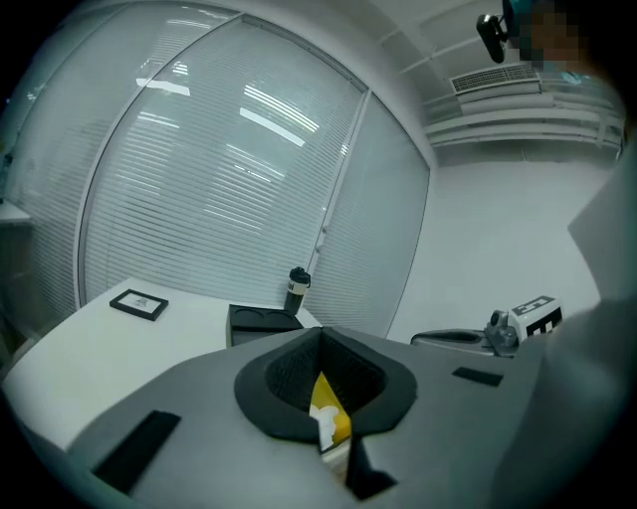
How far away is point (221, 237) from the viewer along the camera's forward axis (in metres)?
0.515

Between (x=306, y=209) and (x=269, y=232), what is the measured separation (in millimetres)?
202

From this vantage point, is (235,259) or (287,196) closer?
(235,259)

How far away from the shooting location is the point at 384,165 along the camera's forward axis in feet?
3.049

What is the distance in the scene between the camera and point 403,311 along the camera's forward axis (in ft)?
4.125

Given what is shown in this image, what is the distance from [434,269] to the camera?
3.761ft

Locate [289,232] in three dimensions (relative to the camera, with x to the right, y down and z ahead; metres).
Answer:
(-0.134, -0.099, 0.658)

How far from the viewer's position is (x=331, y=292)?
2.783ft

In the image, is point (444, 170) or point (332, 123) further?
point (444, 170)

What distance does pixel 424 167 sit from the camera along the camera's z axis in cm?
126.9

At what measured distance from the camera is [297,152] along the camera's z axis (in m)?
0.609

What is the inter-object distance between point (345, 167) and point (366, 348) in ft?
2.835

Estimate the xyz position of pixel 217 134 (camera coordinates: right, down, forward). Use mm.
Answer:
(-397, -468, 426)

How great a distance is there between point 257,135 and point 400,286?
4.889 feet

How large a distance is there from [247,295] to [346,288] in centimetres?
57.1

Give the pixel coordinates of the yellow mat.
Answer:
(338,423)

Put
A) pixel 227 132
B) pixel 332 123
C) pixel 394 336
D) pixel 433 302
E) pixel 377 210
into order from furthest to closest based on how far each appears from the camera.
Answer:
pixel 394 336 → pixel 433 302 → pixel 377 210 → pixel 332 123 → pixel 227 132

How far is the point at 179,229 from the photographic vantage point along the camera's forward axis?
42.7 cm
